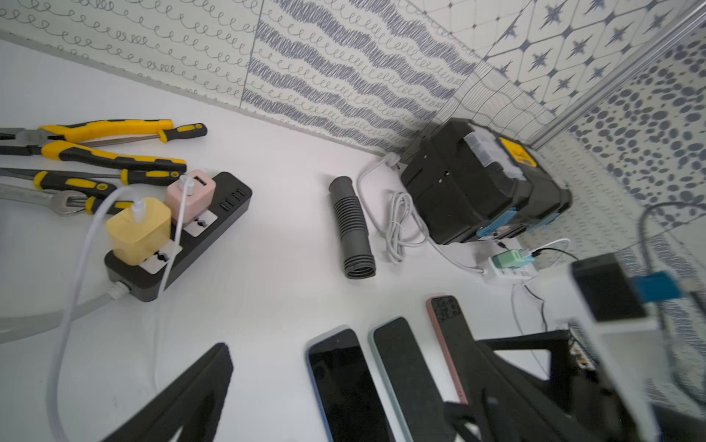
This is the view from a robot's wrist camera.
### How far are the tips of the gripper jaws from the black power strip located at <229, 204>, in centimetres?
24.9 centimetres.

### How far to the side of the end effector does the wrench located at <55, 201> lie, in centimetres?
27.0 centimetres left.

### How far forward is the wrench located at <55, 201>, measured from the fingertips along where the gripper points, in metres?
0.146 metres.

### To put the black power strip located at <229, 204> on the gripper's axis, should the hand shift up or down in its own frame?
Down.

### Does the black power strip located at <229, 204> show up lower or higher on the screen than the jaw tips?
Higher.

